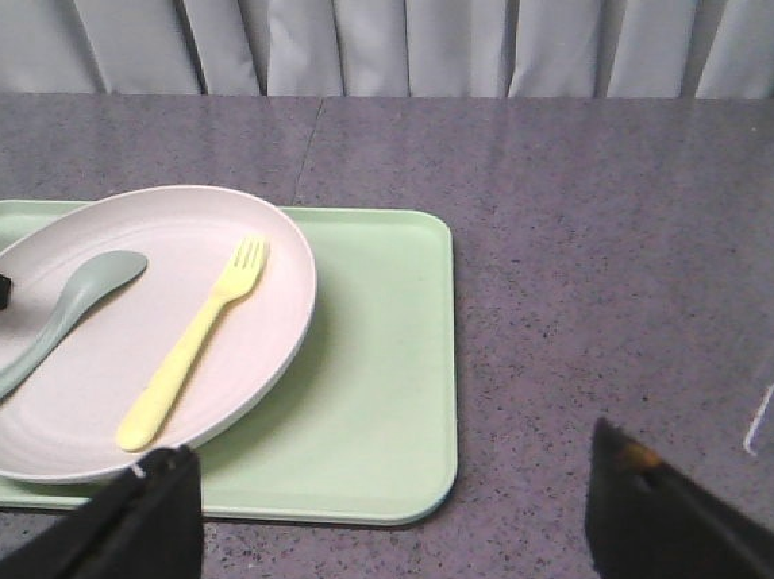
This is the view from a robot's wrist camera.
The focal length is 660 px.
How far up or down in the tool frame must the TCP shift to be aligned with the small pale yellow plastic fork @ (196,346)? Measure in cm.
9 cm down.
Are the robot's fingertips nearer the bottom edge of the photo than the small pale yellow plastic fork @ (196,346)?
Yes.
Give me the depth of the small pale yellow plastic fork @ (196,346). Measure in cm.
41 cm.
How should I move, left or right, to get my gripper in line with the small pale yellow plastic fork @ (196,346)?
Left.
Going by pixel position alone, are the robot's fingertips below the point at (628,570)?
No.
